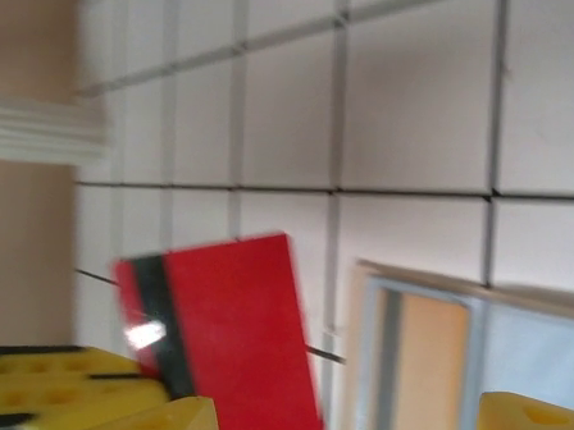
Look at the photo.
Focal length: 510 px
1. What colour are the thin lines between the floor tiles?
The lines between the tiles are dark grey.
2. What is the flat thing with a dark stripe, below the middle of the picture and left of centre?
A red book or notebook
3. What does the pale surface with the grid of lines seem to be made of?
Ceramic tiles
4. distance from camera to the spot at (227, 357)? Answer in cm. Number only.
16
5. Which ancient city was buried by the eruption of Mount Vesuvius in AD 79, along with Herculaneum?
Pompeii
